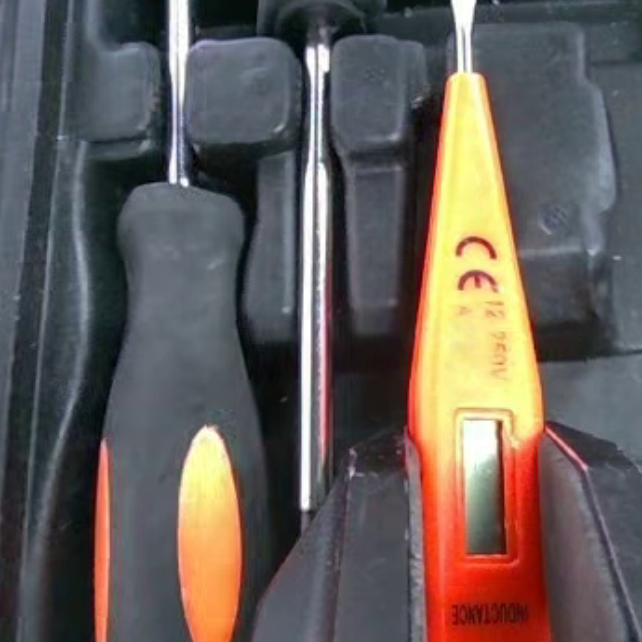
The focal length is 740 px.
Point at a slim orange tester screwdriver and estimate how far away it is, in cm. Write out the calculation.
Location: (473, 427)
Edges: (411, 405), (543, 400)
Span in pixels = sqrt((543 - 411)**2 + (405 - 400)**2) = 132 px
Real span ~ 1.7 cm
Distance from the camera = focal length * real span / span in pixels = 740 * 1.7 / 132 = 9.5 cm
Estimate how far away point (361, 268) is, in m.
0.111
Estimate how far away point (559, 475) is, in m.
0.085
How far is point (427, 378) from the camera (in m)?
0.095
